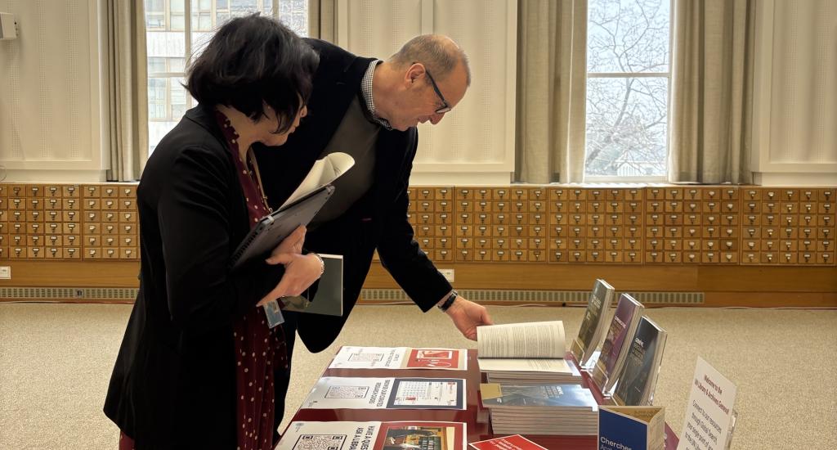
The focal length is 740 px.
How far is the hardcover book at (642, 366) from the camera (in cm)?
162.1
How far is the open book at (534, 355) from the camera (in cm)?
205.5
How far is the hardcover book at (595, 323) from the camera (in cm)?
210.9
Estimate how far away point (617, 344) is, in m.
1.836
